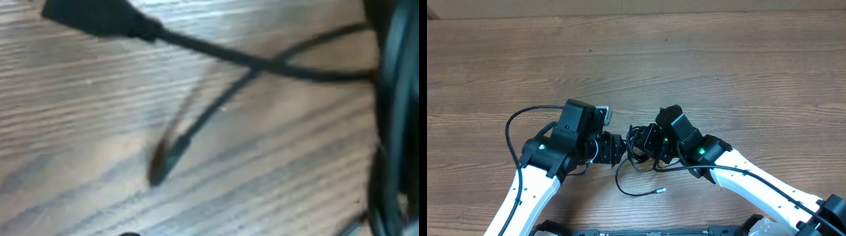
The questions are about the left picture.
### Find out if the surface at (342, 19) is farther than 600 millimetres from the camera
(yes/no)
no

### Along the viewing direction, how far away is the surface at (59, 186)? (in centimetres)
24.2

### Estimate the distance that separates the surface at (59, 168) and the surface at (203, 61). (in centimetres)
8.1

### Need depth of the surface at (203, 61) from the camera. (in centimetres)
24.5

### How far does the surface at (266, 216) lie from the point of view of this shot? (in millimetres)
265

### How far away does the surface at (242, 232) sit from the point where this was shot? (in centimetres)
26.3

